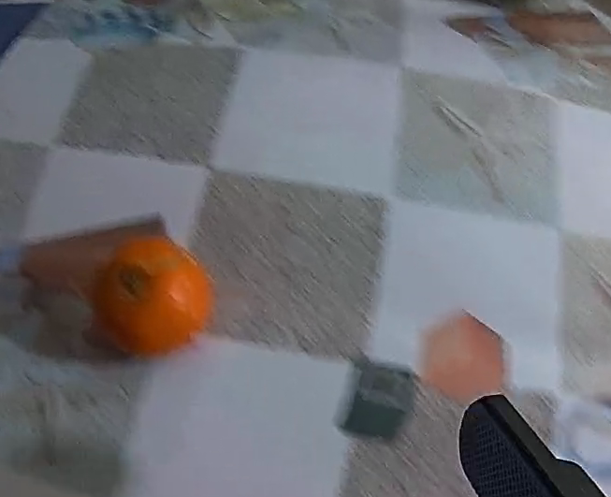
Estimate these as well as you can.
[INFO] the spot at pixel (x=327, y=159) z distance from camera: 21 cm
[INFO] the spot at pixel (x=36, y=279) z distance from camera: 19 cm
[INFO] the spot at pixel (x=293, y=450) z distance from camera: 17 cm
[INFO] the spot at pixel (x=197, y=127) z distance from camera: 22 cm
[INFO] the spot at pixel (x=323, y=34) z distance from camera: 24 cm
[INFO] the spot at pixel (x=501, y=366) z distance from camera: 18 cm
